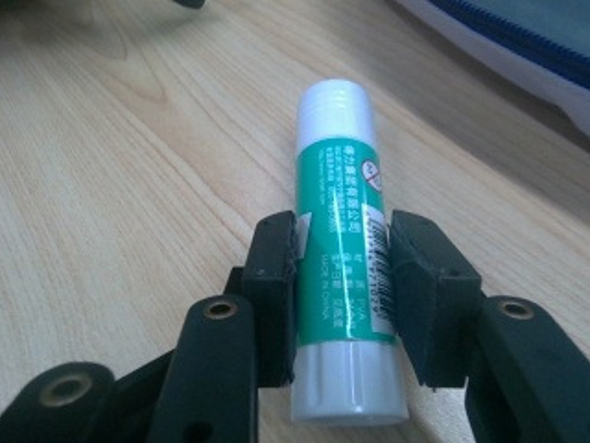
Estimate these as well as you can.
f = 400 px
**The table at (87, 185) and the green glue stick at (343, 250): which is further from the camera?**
The table.

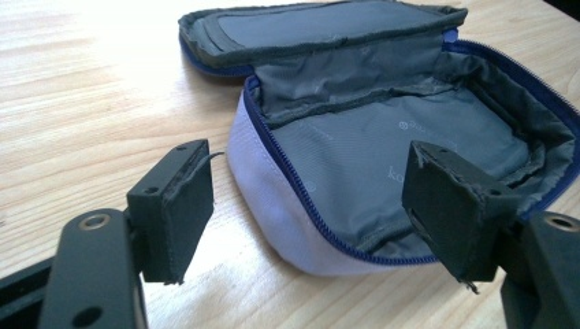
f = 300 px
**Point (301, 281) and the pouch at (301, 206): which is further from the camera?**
Point (301, 281).

